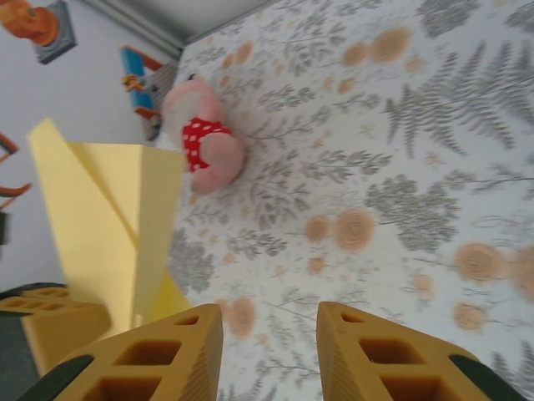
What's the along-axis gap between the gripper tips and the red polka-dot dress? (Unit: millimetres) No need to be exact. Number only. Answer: 368
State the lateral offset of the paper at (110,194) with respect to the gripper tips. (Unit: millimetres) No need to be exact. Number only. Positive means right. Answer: -93
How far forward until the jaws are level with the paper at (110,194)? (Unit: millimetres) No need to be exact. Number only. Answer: 106
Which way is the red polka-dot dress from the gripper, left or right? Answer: left
